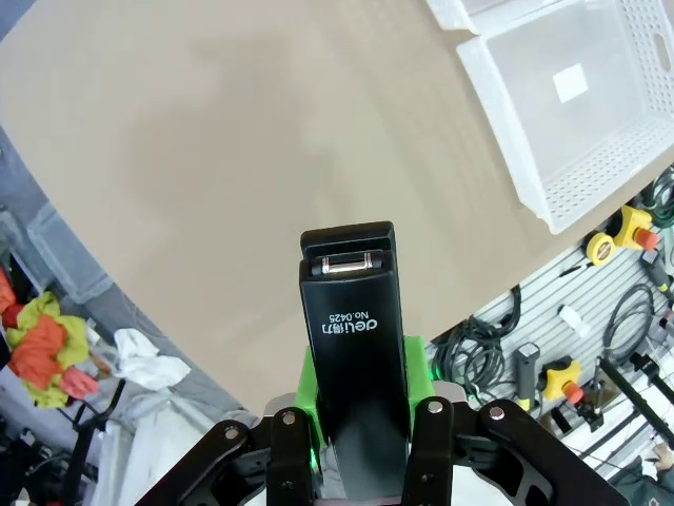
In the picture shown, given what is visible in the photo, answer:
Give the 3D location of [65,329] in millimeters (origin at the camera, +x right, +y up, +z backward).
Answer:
(-1030, -264, -1169)

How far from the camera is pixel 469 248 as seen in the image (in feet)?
1.411

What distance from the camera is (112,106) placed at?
0.300 metres

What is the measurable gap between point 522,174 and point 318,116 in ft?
0.698

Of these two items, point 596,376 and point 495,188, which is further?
point 596,376

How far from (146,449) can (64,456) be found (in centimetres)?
90.2

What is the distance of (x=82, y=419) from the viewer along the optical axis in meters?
1.422

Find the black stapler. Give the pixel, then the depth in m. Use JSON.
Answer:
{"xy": [350, 306], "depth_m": 0.107}

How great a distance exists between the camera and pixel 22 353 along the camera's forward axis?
104.2 centimetres

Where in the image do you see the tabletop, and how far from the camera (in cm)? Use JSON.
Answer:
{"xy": [243, 158], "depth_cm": 34.7}

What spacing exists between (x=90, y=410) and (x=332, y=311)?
6.145 feet

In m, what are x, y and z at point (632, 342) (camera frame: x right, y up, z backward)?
(0.785, -0.221, -0.792)

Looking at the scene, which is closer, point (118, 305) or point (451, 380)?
point (451, 380)

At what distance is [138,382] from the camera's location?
4.575ft

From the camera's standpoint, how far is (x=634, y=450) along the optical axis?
2.911 ft

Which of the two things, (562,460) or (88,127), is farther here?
(88,127)

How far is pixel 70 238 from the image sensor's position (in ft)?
3.906

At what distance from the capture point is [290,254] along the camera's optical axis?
398 millimetres

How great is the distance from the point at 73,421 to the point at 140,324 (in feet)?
2.295
